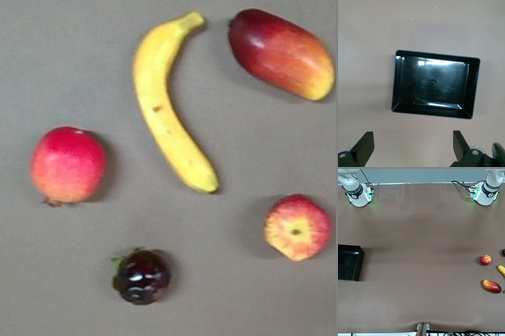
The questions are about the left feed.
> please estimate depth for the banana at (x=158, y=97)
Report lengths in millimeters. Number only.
588
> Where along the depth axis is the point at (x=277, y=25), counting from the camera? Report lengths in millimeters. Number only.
551
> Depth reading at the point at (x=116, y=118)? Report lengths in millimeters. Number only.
633
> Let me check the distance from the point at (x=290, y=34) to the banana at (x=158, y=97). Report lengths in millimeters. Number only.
150
